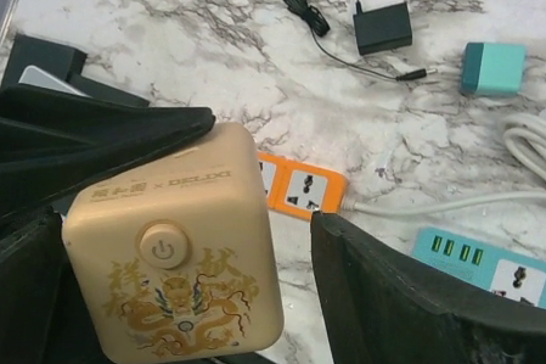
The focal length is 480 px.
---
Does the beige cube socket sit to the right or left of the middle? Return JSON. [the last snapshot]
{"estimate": "left"}
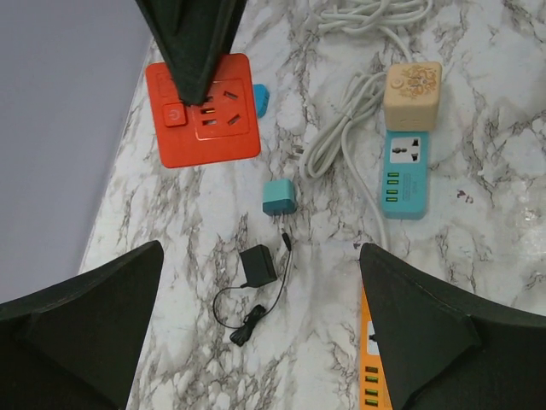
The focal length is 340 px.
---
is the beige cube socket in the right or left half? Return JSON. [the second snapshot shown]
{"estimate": "right"}
